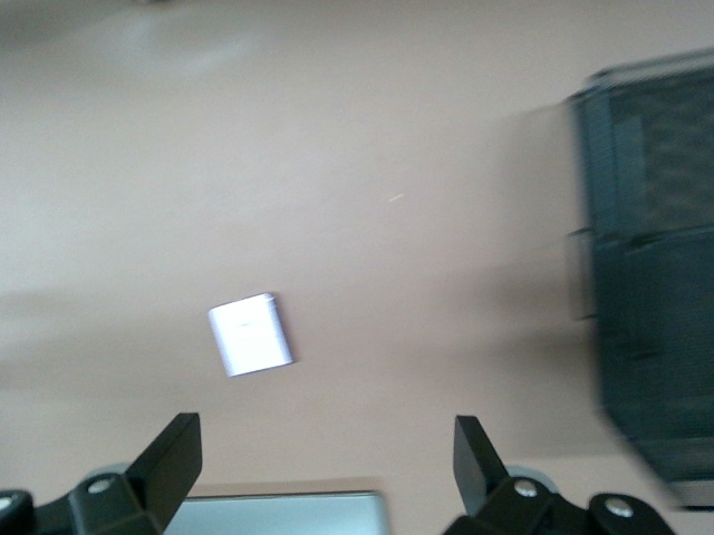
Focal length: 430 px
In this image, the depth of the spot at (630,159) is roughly 42 cm.
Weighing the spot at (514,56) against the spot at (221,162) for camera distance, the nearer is the spot at (514,56).
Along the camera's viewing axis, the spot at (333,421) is 50 cm out.
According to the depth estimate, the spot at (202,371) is 53 cm from the camera.
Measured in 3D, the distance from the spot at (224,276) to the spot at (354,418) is 22 cm.
